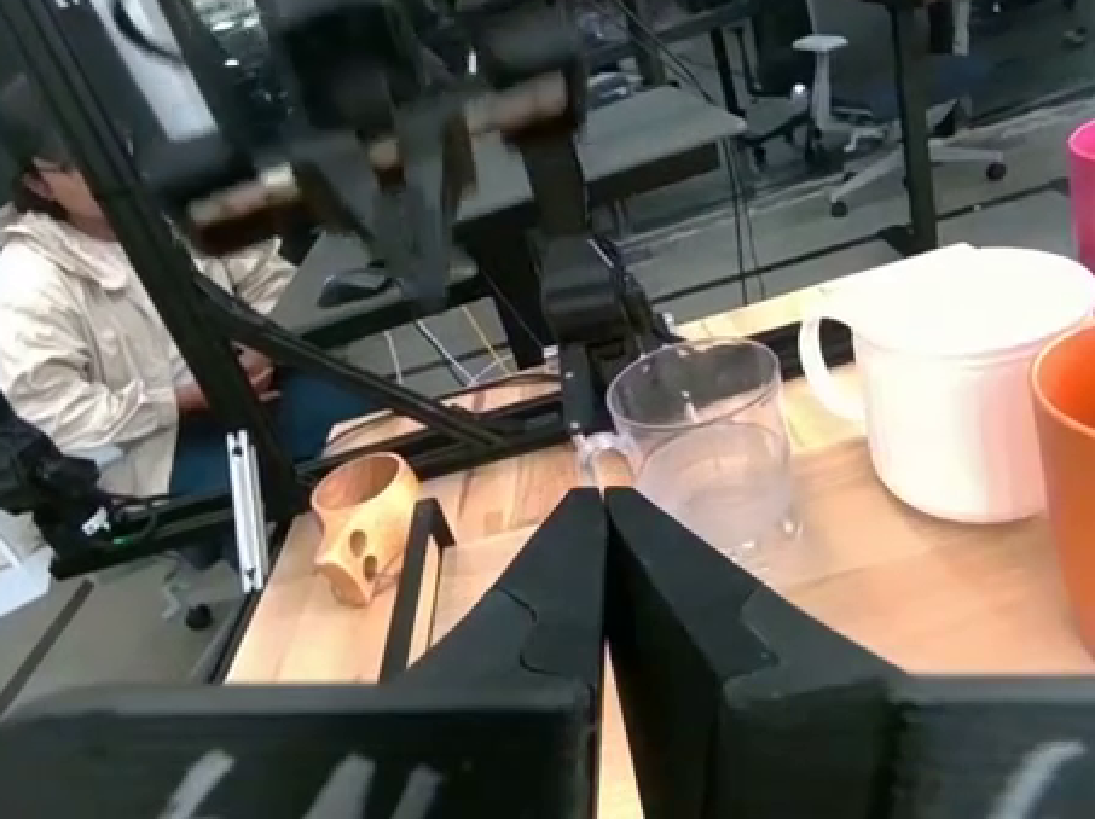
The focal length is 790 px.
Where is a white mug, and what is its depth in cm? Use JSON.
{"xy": [958, 320], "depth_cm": 29.7}
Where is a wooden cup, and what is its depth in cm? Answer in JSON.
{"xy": [366, 494], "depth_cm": 73.6}
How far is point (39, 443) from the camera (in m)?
0.800
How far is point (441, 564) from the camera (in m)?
0.419
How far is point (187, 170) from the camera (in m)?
0.312
